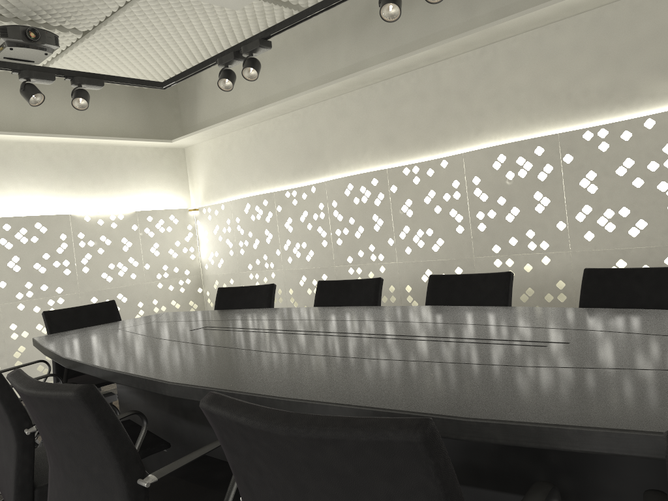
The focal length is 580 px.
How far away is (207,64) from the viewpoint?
11.2ft

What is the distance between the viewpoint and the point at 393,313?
229 cm

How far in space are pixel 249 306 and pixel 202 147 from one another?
2651 mm

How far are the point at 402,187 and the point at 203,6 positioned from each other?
1705 mm

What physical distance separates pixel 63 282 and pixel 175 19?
2313mm

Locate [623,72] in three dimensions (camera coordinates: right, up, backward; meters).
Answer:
(1.49, 0.91, -2.98)

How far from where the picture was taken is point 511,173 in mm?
3441

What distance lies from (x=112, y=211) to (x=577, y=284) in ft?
12.8

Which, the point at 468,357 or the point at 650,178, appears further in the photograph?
the point at 650,178

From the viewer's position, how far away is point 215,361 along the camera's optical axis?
1708 mm

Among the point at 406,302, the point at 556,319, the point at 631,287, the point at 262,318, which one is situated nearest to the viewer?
the point at 556,319

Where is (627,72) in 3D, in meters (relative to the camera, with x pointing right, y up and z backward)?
(1.50, 0.91, -2.97)

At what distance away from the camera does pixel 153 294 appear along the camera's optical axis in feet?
17.2

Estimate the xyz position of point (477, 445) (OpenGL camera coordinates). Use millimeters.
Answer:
(320, -434, -1286)

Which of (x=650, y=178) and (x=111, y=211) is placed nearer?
(x=650, y=178)

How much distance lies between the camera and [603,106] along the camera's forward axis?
3.06 metres

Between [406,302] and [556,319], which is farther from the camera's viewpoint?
[406,302]

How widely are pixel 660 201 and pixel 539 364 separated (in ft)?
6.65

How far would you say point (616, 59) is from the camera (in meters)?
3.00

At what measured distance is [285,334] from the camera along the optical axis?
206cm

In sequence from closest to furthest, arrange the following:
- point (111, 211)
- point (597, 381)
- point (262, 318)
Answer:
point (597, 381)
point (262, 318)
point (111, 211)

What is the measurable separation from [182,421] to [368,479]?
4.94ft

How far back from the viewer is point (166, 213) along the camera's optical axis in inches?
212
